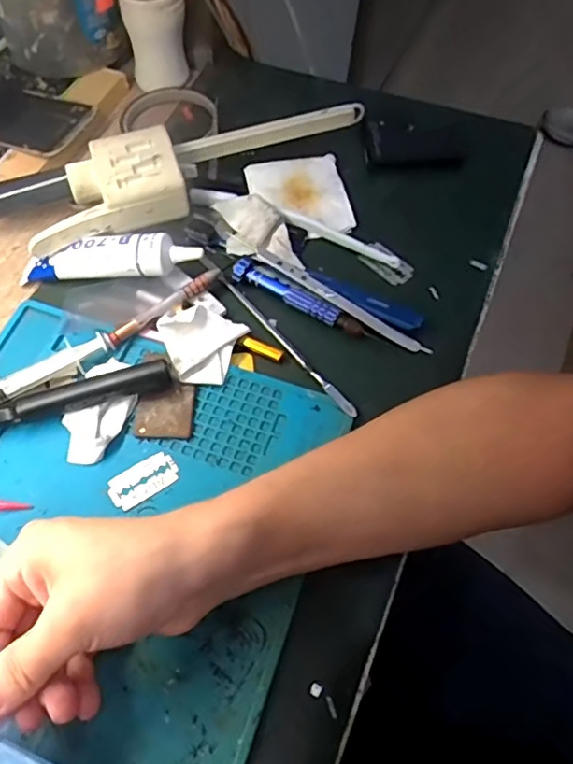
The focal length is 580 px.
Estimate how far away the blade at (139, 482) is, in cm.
35.4
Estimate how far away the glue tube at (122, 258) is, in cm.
41.9
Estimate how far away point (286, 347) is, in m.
0.395
